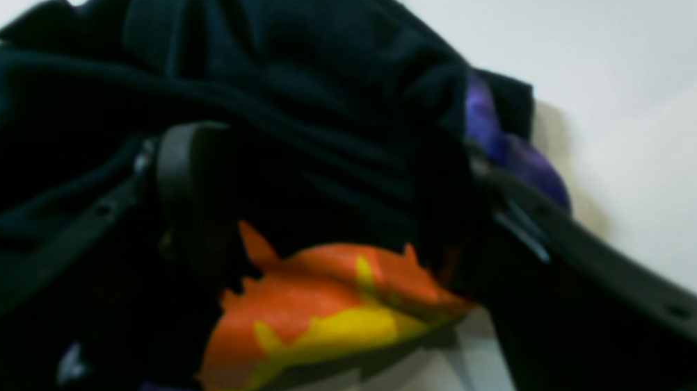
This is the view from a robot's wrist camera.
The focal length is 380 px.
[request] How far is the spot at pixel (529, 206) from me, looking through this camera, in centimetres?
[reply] approximately 7.4 centimetres
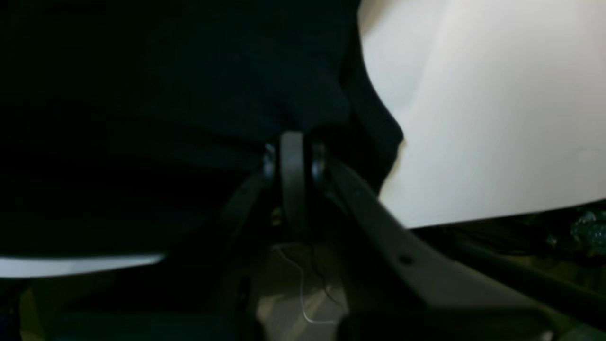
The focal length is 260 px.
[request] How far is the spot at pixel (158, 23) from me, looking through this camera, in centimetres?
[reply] approximately 13.3 centimetres
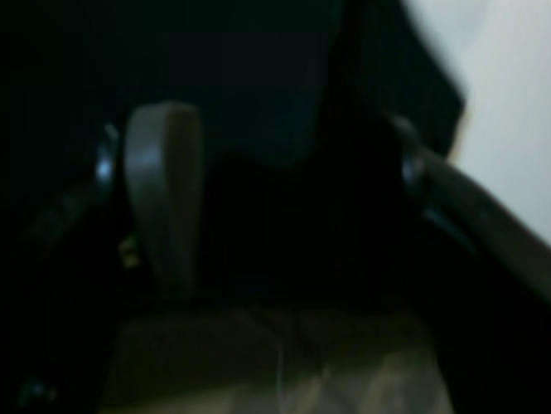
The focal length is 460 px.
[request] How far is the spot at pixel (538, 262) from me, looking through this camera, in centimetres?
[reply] approximately 6.5 centimetres
